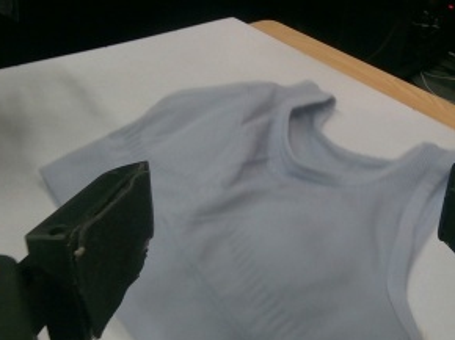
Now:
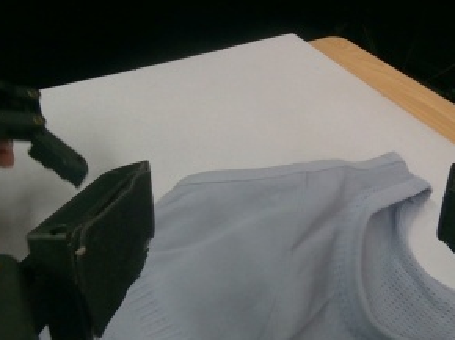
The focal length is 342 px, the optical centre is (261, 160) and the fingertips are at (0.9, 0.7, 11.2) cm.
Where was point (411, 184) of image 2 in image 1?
[321, 95]
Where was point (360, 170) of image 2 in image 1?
[284, 88]
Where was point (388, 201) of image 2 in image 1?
[302, 102]
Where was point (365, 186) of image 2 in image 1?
[287, 96]
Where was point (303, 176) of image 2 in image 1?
[245, 87]
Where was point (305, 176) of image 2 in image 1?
[246, 87]
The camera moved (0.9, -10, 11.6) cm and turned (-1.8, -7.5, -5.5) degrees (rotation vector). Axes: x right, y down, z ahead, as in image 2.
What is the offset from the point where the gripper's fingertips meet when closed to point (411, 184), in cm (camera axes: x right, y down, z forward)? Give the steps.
Same point in image 1: (321, 95)
Lens distortion: small
Without the rotation = (321, 95) rotated by (1.8, 7.5, 5.5) degrees = (376, 90)
Disparity in y = 90 − 184 = -94 px
Pixels from centre = 90 − 160 = -70 px
Depth = (focal length × move down − pixels from centre × move ahead) / disparity = (342 × (-10) − (-70) × 11.6) / (-94) = (-3420 − (-812)) / (-94) = -2608 / (-94) = 27.7 cm
Right of the camera = (x − centre x) × depth / focal length = (411 − 261) × 27.7 / 342 = 12.1 cm
Down from the camera = (y − centre y) × depth / focal length = (184 − 160) × 27.7 / 342 = 1.9 cm
Offset = (right, down, depth) − fingertips = (12.1, 1.9, 27.7) − (0.9, 0.7, 11.2) = (11.2, 1.2, 16.5) cm
If I closed now, would that point be between the fingertips? no
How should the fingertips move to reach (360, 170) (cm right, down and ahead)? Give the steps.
Same point in image 1: (284, 88)
Lens distortion: small
Without the rotation = (284, 88) rotated by (1.8, 7.5, 5.5) degrees = (337, 80)
Disparity in y = 80 − 170 = -90 px
Pixels from centre = 80 − 160 = -80 px
Depth = (focal length × move down − pixels from centre × move ahead) / disparity = (342 × (-10) − (-80) × 11.6) / (-90) = (-3420 − (-928)) / (-90) = -2492 / (-90) = 27.7 cm
Right of the camera = (x − centre x) × depth / focal length = (360 − 261) × 27.7 / 342 = 8.0 cm
Down from the camera = (y − centre y) × depth / focal length = (170 − 160) × 27.7 / 342 = 0.8 cm
Offset = (right, down, depth) − fingertips = (8.0, 0.8, 27.7) − (0.9, 0.7, 11.2) = (7.1, 0.1, 16.5) cm
If I closed now, would that point be between the fingertips? no
